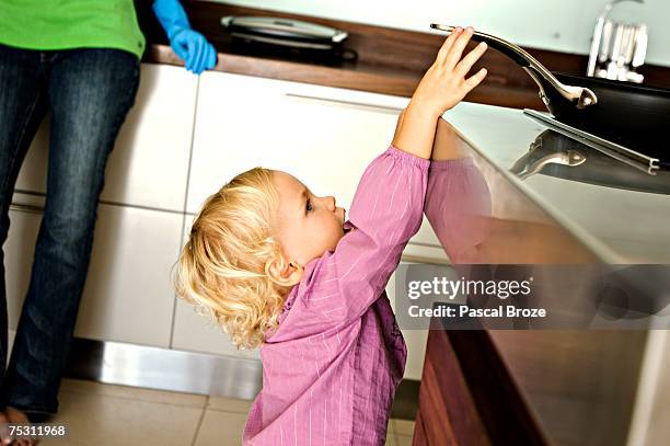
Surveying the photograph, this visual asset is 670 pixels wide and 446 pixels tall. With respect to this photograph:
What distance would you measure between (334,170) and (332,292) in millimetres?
1226

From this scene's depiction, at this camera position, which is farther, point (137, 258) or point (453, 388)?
point (137, 258)

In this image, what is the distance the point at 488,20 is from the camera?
2.73 meters

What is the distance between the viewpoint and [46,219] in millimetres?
2066

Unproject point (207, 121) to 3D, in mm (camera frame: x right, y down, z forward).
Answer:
(-327, -261, 2287)

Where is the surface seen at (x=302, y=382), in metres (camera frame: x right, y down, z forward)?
(-0.04, 0.21, 1.15)

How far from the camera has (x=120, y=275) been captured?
2377 mm

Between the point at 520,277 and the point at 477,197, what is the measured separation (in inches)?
6.7

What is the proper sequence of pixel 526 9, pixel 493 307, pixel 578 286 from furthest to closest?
pixel 526 9
pixel 493 307
pixel 578 286

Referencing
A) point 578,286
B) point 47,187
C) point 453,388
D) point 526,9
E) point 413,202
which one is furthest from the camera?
point 526,9

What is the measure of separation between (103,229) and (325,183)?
60cm

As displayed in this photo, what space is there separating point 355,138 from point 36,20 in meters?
0.81

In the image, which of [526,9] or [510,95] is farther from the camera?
[526,9]

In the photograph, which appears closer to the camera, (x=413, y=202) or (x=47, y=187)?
(x=413, y=202)

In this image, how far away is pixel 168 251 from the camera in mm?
2354

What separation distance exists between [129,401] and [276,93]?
0.89 metres

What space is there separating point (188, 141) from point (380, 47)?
0.73 m

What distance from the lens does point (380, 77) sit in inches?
88.1

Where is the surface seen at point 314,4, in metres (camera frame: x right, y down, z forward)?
(-0.06, -0.66, 2.71)

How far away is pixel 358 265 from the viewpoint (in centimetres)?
107

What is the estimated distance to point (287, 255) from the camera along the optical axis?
1.22m

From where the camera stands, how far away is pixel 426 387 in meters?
1.02

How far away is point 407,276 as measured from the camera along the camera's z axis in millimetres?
768
